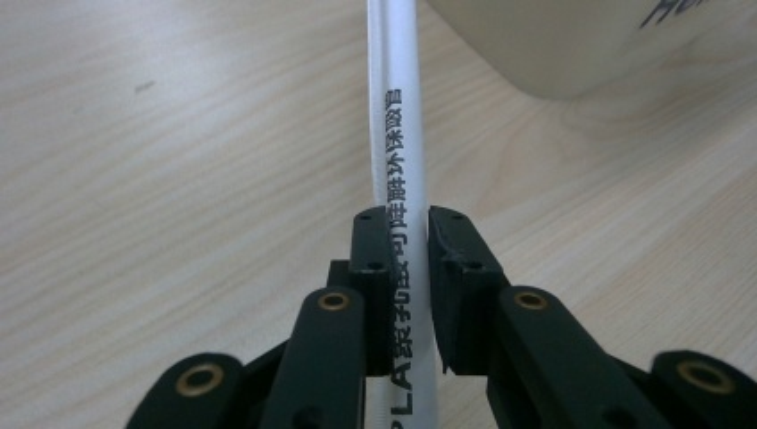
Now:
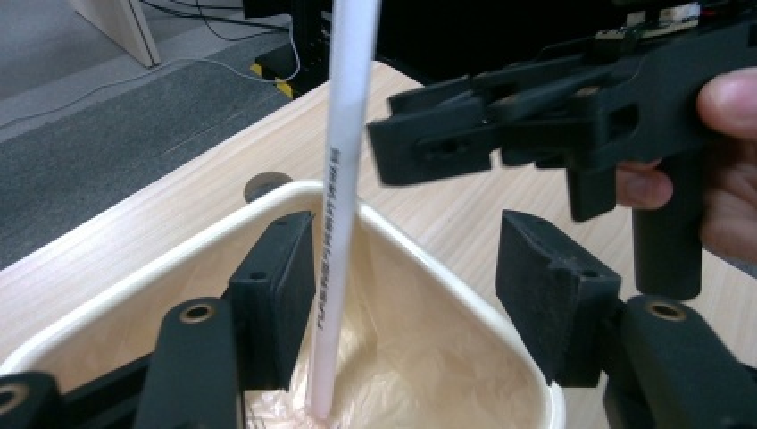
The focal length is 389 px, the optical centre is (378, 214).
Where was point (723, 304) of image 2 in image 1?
out of view
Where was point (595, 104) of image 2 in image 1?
moved
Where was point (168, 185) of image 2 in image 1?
out of view
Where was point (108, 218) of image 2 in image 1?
out of view
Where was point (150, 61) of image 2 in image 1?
out of view
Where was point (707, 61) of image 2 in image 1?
out of view
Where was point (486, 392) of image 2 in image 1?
out of view
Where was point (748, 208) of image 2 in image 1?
out of view
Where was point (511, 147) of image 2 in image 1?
moved
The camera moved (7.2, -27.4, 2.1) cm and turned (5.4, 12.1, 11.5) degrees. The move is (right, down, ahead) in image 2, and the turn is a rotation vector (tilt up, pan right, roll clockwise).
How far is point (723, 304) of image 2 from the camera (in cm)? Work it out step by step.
In image 1: out of view, so can't triangulate
Depth ≈ 35.2 cm
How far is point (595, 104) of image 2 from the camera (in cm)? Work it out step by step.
In image 1: it moved, so can't triangulate
Depth ≈ 9.9 cm
